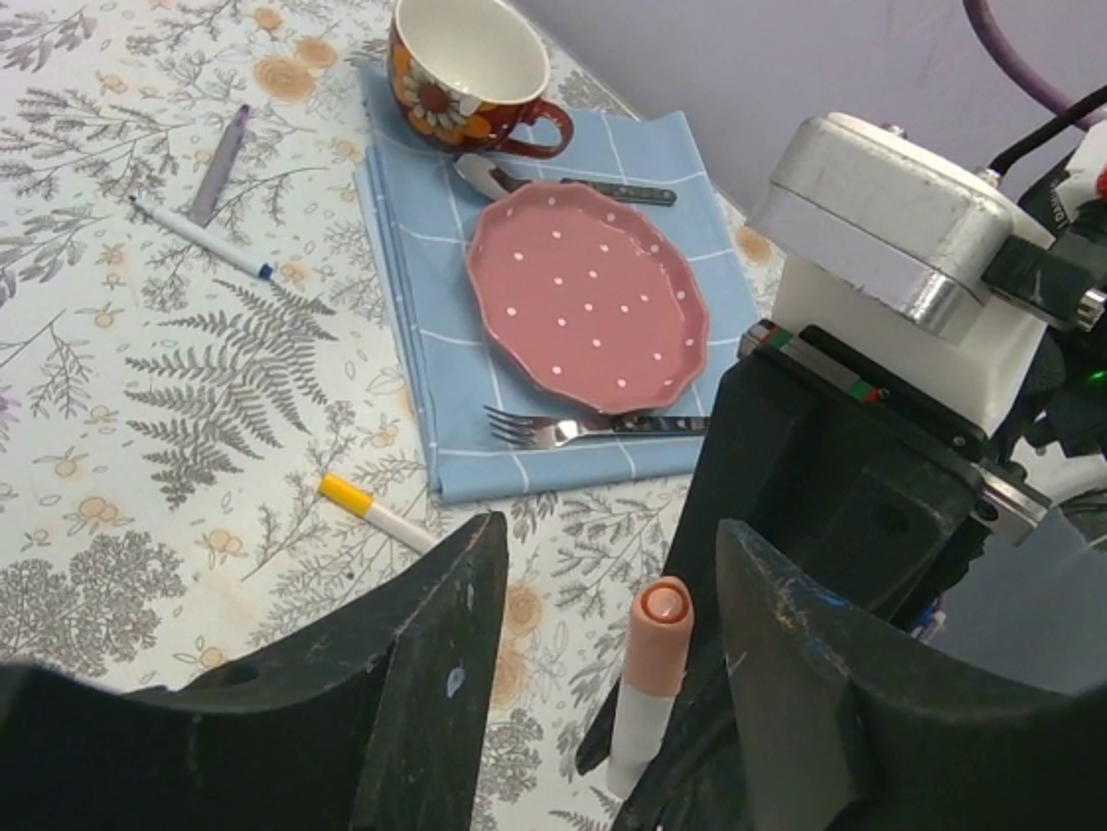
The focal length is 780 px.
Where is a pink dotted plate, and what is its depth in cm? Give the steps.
Position in the image: (587, 295)
Endpoints: (493, 204), (681, 392)
Span in pixels = sqrt((681 - 493)^2 + (392 - 204)^2) = 266 px
Actual span: about 19.3 cm
Depth = focal length * actual span / span in pixels = 780 * 19.3 / 266 = 56.6 cm
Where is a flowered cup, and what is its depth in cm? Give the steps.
Position in the image: (464, 58)
Endpoints: (389, 53), (547, 84)
Span in pixels = sqrt((547 - 389)^2 + (84 - 53)^2) = 161 px
Actual span: about 11.0 cm
Depth = focal length * actual span / span in pixels = 780 * 11.0 / 161 = 53.3 cm
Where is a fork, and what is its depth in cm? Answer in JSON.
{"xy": [592, 427], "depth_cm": 53.9}
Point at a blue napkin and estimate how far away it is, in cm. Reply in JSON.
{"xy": [405, 295], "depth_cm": 50.7}
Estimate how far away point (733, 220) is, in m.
0.725
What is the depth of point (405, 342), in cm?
50.0
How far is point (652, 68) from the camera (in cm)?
72.6
